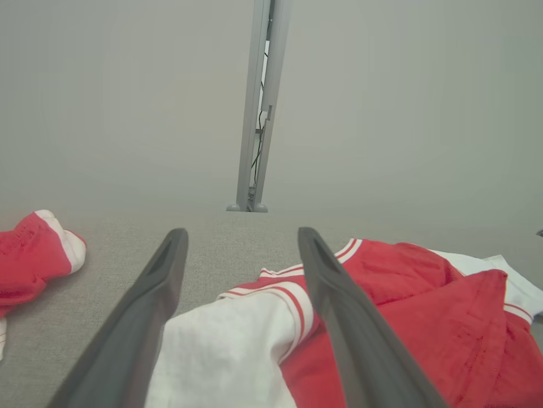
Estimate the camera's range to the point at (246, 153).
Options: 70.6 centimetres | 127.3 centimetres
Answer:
70.6 centimetres
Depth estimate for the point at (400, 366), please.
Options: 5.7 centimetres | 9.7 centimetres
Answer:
5.7 centimetres
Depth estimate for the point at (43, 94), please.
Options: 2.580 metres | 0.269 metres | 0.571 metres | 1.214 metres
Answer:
0.571 metres
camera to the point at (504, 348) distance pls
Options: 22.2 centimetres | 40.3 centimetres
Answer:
22.2 centimetres
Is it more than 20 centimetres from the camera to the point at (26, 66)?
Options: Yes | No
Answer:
Yes
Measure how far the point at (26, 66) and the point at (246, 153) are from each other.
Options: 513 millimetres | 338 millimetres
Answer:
513 millimetres
